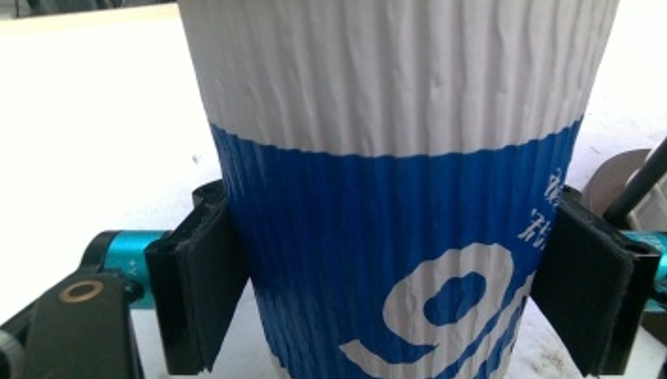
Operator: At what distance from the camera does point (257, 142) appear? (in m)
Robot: 0.06m.
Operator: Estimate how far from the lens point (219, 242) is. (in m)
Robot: 0.08m.
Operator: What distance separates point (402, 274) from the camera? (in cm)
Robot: 7cm.
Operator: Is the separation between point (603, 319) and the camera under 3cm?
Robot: No.
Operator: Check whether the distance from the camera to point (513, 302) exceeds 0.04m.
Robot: Yes.
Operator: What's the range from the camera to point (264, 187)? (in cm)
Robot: 7cm.
